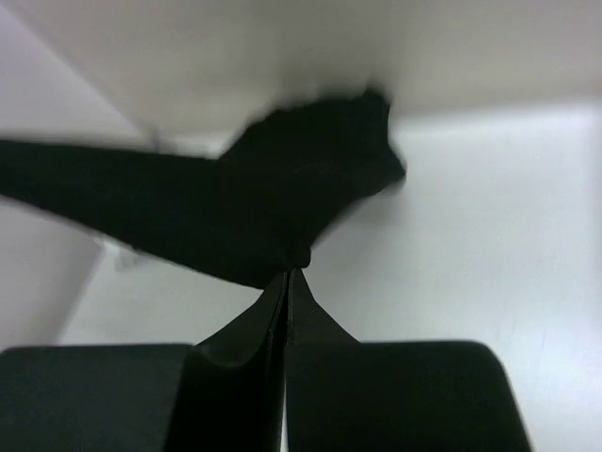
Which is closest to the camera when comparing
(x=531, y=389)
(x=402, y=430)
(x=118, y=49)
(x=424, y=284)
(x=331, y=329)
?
(x=402, y=430)

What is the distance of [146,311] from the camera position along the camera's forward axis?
0.656 metres

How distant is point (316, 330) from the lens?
8.7cm

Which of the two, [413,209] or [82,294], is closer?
[413,209]

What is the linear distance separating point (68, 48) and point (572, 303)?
94.5cm

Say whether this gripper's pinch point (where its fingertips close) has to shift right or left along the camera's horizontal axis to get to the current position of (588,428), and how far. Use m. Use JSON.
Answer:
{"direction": "right", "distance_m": 0.283}

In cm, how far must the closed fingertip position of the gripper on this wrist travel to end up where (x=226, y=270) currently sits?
3.3

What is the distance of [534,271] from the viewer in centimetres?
43.6

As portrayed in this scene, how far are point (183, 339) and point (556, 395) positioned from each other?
504mm

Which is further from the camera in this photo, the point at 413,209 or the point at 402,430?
the point at 413,209

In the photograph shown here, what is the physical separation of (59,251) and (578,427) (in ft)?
2.993

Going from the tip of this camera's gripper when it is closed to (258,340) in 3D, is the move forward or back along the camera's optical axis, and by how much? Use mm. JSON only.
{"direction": "back", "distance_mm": 68}

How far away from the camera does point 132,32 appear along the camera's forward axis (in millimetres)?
638

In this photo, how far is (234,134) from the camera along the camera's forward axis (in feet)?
2.571

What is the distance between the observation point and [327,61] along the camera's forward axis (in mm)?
585

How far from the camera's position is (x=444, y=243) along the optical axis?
496 mm

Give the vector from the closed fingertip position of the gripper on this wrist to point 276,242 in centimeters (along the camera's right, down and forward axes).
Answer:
(-0.6, -1.4, 1.0)

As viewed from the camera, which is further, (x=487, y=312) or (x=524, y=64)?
(x=524, y=64)

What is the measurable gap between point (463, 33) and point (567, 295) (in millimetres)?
349

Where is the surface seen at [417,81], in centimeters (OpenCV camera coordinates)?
(17.8, -23.0, 57.2)

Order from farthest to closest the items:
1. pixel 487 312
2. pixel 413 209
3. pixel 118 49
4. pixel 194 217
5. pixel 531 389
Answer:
pixel 118 49
pixel 413 209
pixel 487 312
pixel 531 389
pixel 194 217

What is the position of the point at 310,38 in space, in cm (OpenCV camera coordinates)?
(1.2, -28.6, 55.1)

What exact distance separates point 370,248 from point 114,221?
0.414m

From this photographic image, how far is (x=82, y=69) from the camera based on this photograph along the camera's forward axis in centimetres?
78.2

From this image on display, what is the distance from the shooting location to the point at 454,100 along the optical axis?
0.586m

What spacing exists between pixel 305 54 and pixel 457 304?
434 millimetres

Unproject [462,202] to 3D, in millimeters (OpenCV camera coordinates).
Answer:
(222, -37, 512)
